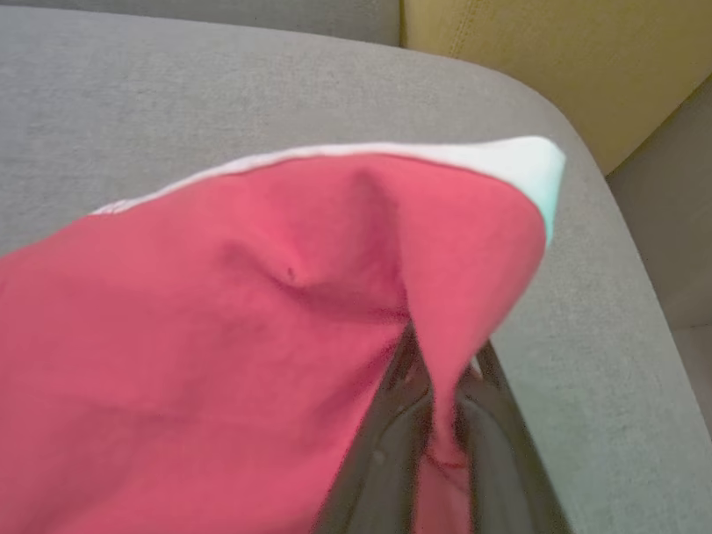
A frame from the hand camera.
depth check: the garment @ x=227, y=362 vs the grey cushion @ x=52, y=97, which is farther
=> The farther one is the grey cushion.
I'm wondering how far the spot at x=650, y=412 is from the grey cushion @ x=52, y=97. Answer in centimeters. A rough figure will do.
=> About 32 centimeters, straight-line.
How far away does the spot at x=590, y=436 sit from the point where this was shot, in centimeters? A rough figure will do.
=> Close to 17 centimeters.
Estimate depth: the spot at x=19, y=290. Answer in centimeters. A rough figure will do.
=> Around 16 centimeters.
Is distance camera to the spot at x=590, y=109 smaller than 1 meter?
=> Yes
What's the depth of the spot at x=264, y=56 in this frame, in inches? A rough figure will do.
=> Estimated at 11 inches.
